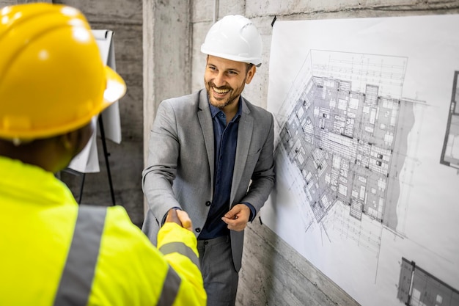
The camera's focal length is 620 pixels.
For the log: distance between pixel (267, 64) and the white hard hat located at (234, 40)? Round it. 0.3 meters
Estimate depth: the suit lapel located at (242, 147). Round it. 2.4 meters
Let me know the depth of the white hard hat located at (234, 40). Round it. 2.3 meters
